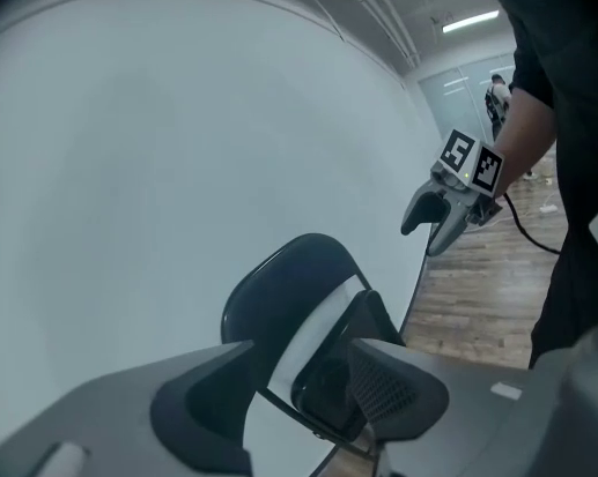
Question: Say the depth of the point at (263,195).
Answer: 43.7 cm.

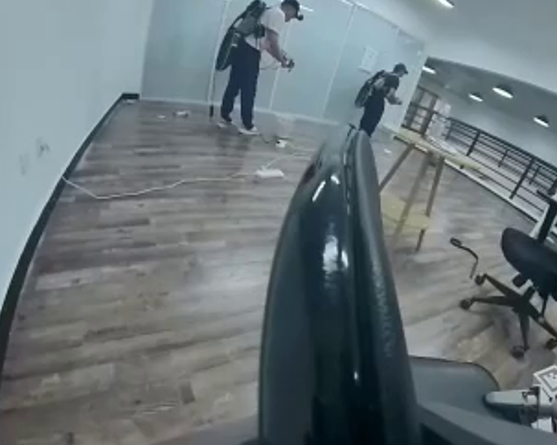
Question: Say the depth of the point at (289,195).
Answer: 208.0 cm.

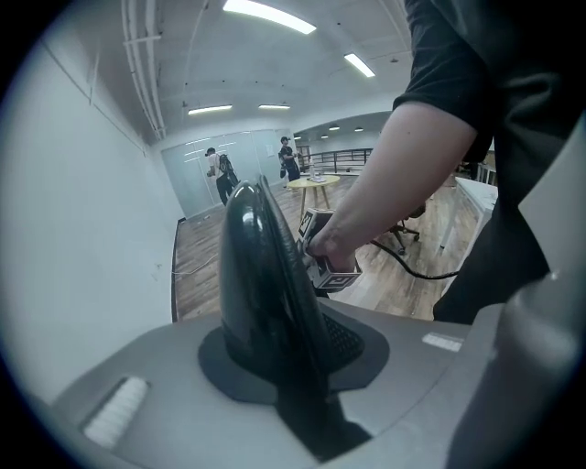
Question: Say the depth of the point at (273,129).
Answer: 483.9 cm.

